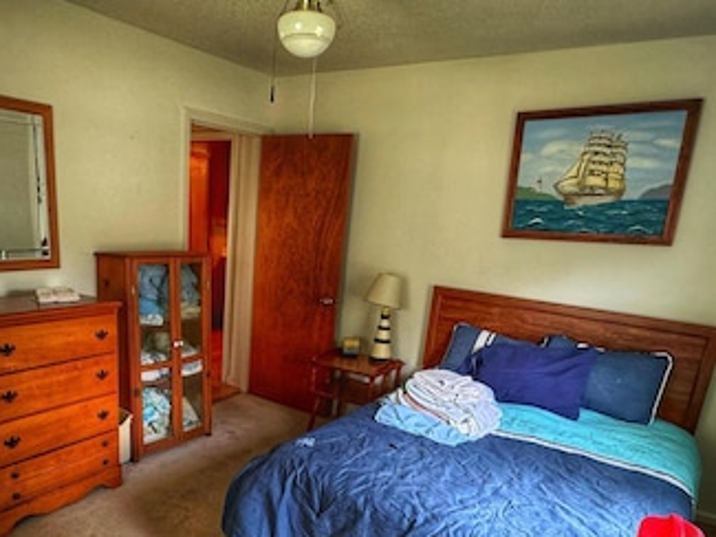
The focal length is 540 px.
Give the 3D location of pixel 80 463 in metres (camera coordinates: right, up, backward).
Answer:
(-1.41, -0.98, -2.39)

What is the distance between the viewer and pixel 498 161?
11.6 feet

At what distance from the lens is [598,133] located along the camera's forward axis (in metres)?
3.26

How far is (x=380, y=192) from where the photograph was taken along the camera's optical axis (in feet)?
12.7

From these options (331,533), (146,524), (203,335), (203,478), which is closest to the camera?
(331,533)

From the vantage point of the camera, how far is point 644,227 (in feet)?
10.3

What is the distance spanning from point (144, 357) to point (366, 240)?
1739mm

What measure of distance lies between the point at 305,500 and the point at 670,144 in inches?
100

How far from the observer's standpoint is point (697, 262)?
3052 mm

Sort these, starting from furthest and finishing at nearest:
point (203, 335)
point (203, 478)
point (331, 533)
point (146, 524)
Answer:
point (203, 335), point (203, 478), point (146, 524), point (331, 533)

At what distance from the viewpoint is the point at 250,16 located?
117 inches

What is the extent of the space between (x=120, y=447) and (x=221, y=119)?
2.26m

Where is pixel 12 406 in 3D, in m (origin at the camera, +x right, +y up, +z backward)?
(-1.52, -0.60, -2.08)

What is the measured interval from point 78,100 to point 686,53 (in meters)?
3.04

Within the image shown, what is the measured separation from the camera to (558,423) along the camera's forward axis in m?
2.72

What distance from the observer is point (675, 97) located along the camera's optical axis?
3135 mm

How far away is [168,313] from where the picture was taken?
3092 millimetres

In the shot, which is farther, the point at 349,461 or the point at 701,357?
the point at 701,357

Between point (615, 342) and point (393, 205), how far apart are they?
5.21 ft

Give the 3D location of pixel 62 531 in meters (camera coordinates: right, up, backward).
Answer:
(-1.38, -1.22, -2.15)

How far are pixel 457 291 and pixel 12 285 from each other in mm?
2587

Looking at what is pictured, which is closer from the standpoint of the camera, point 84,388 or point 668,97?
point 84,388
